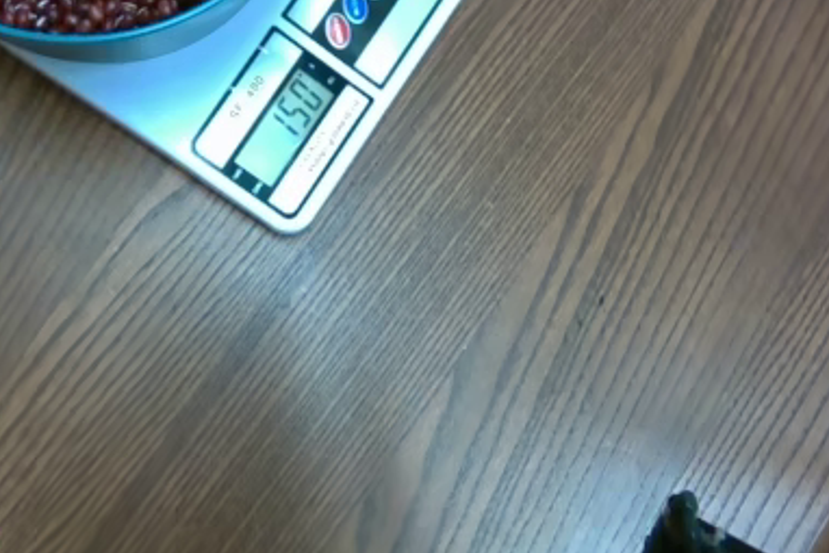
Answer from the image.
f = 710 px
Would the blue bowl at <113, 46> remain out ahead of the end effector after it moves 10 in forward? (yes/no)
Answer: No
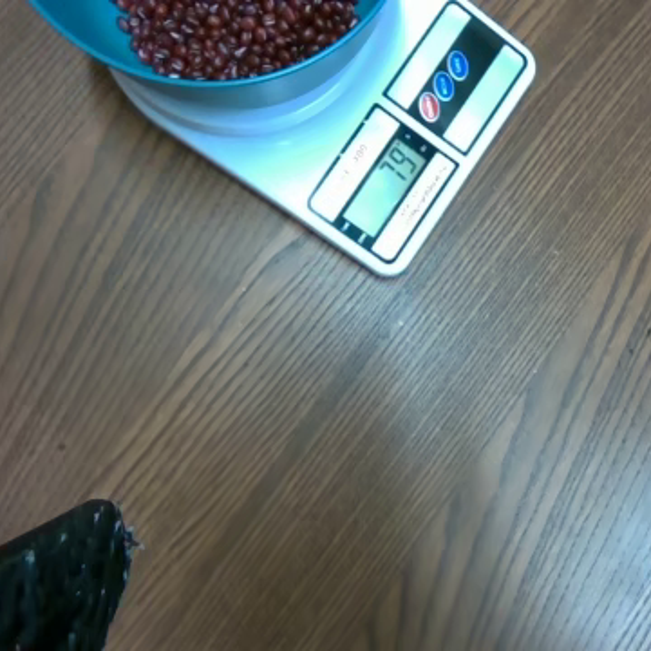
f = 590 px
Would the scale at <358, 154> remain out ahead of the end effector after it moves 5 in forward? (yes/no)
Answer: Yes
